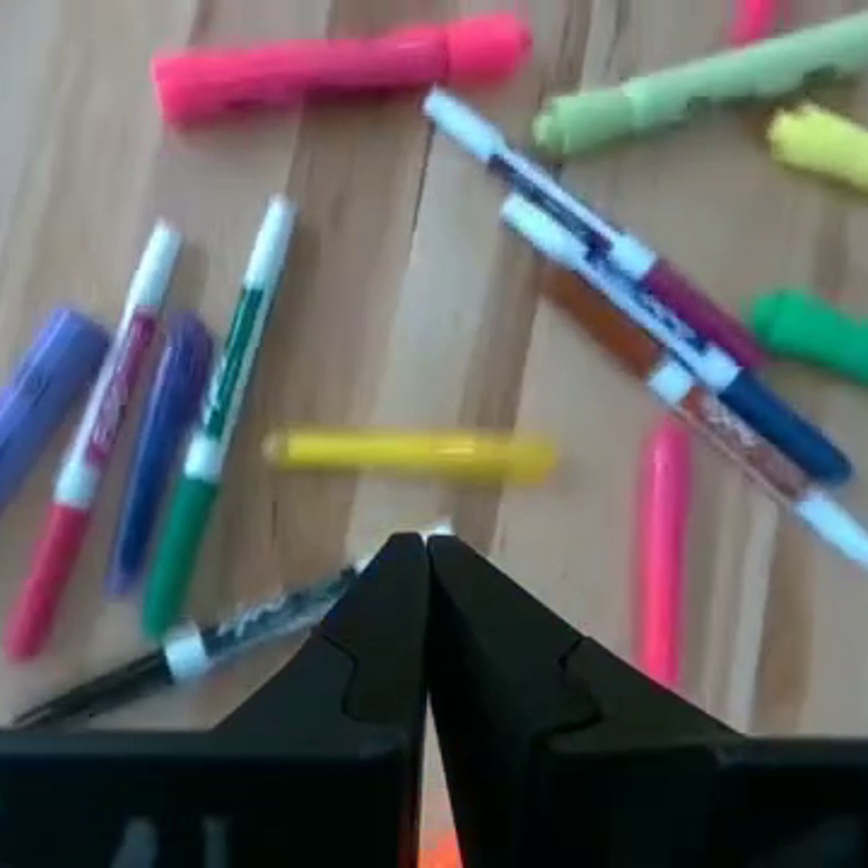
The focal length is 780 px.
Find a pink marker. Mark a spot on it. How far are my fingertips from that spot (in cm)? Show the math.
Where the fingertips would meet: pixel (437, 578), depth ≈ 11.0 cm
Pink marker: pixel (218, 83), depth ≈ 24.2 cm
Ahead = object depth − fingertip depth = 24.2 − 11.0 = 13.2 cm
Right of the fingertips ≈ -5.6 cm
Down from the fingertips ≈ -13.1 cm
Straight-line distance = √(ahead² + right² + down²) = √(13.2² + (-5.6)² + (-13.1)²) = 19.4 cm
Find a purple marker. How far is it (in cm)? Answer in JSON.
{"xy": [56, 372], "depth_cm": 22.8}
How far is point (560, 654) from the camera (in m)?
0.07
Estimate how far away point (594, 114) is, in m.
0.25
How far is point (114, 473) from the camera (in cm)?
23.6
